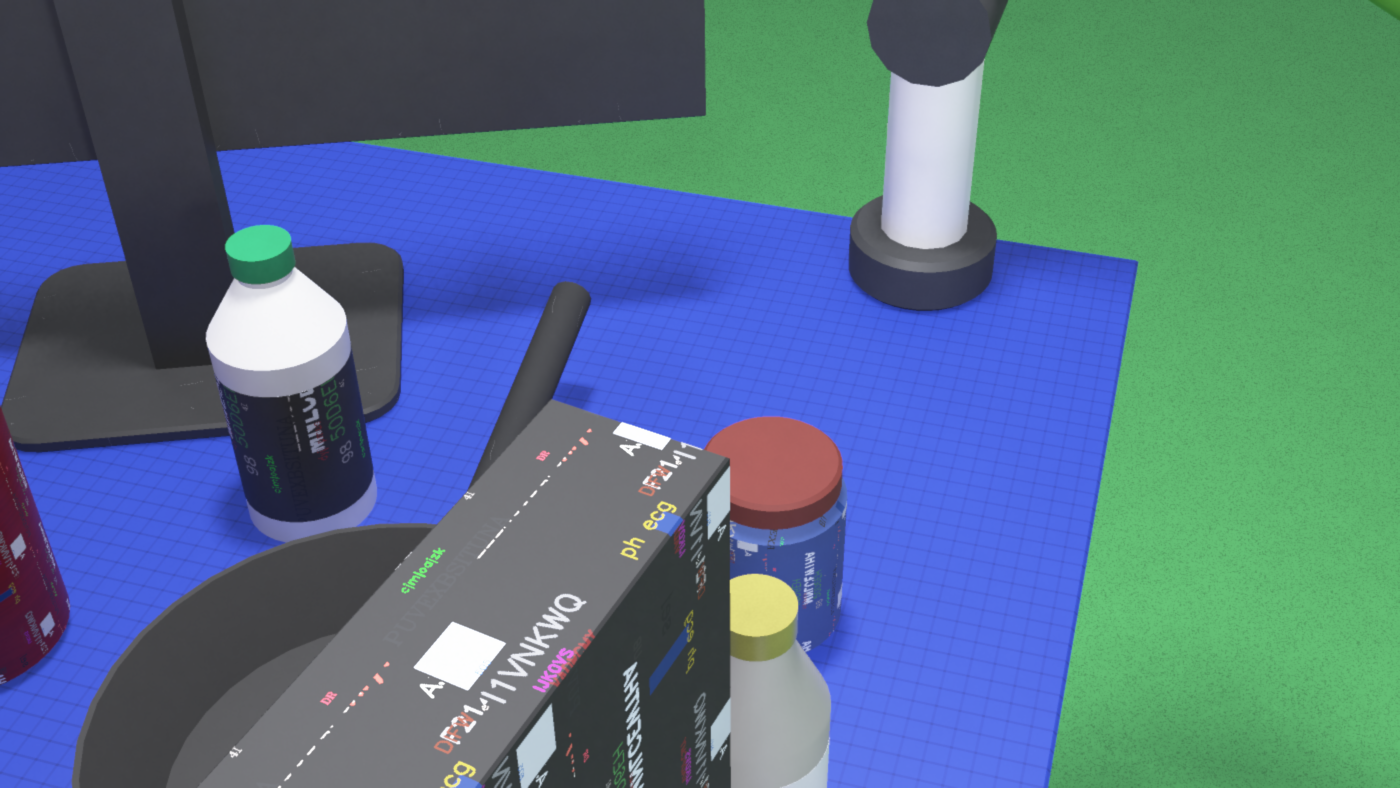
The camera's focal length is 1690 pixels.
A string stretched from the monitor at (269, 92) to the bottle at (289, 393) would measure 0.183 metres.
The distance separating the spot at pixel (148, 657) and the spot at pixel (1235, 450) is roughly 1.406 metres.
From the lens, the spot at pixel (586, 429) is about 0.465 metres away.
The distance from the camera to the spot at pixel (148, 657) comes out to 0.754 metres.
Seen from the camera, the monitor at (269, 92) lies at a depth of 0.889 metres.
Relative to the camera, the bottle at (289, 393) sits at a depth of 0.802 metres.
